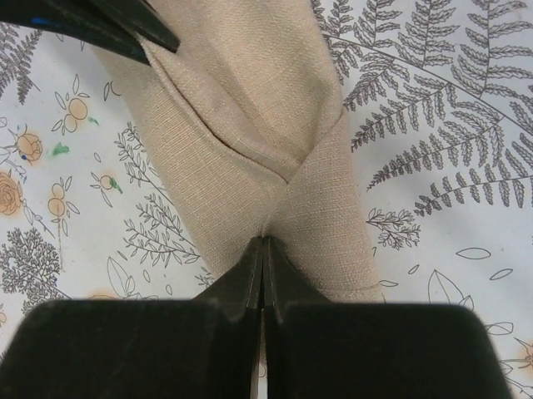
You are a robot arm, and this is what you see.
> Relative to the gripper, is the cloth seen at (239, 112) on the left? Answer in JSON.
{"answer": true}
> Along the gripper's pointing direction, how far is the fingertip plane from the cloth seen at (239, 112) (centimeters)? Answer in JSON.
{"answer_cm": 3.5}
